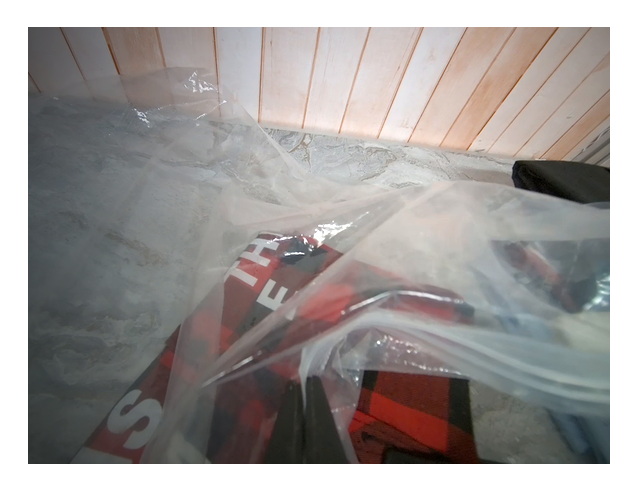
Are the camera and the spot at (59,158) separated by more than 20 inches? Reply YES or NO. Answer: NO.
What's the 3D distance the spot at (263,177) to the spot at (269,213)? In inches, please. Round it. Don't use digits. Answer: Two inches.
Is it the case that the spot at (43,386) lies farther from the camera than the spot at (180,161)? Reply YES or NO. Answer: NO.
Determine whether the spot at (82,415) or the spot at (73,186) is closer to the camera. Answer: The spot at (82,415).
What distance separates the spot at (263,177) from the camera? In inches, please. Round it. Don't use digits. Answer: Thirteen inches.
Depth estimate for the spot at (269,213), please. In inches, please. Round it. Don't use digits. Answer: Twelve inches.
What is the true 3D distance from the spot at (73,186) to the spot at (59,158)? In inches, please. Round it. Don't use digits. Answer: Two inches.
